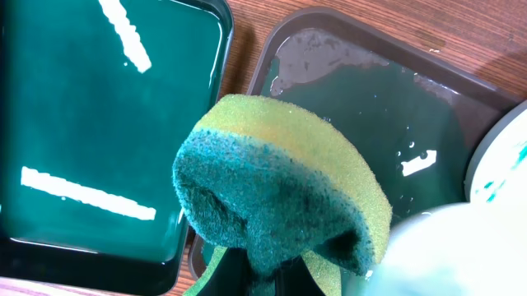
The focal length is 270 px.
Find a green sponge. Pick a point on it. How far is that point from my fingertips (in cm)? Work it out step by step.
Where the fingertips would meet: at (261, 243), depth ≈ 9.5 cm
Green sponge: at (282, 197), depth ≈ 6.8 cm
Forward = object depth − fingertip depth = 6.8 − 9.5 = -2.7 cm
Right of the fingertips ≈ 0.6 cm
Down from the fingertips ≈ -2.1 cm
Total distance = √(forward² + right² + down²) = √((-2.7)² + 0.6² + (-2.1)²) = 3.5 cm
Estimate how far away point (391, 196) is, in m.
0.28
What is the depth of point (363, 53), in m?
0.24
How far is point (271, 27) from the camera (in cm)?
22.9
